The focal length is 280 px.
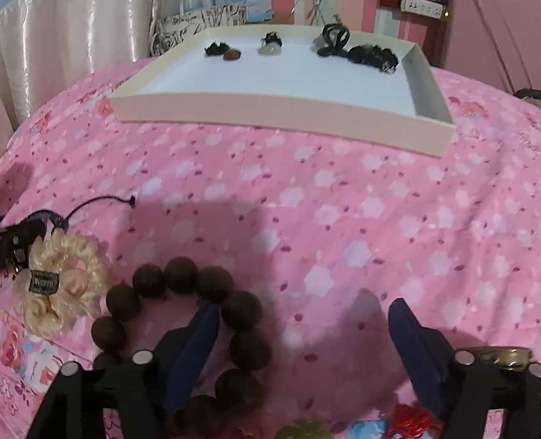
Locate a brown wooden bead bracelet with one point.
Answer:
[242, 311]

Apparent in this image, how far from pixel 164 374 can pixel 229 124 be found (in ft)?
0.69

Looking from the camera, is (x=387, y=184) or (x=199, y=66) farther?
(x=199, y=66)

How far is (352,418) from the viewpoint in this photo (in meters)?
0.10

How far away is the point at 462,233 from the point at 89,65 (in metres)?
0.69

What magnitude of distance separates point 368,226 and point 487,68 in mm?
945

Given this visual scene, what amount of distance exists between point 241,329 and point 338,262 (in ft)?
0.21

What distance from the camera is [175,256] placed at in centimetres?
15.6

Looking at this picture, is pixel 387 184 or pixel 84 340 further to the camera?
pixel 387 184

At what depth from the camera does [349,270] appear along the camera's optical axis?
14.2 cm

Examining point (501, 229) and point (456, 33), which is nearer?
point (501, 229)

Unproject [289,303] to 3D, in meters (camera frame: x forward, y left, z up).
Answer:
(0.133, -0.009, -0.042)

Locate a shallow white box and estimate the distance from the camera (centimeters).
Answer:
(284, 105), 20.4 centimeters

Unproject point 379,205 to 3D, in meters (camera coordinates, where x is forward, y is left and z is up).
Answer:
(0.168, -0.069, 0.009)

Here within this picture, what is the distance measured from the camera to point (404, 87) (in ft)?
0.89

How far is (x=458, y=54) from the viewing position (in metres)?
0.62

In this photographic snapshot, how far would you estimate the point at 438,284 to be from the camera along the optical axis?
0.426ft

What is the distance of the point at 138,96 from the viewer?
23.0 cm

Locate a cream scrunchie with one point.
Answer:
(61, 288)

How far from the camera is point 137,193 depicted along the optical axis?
0.19m
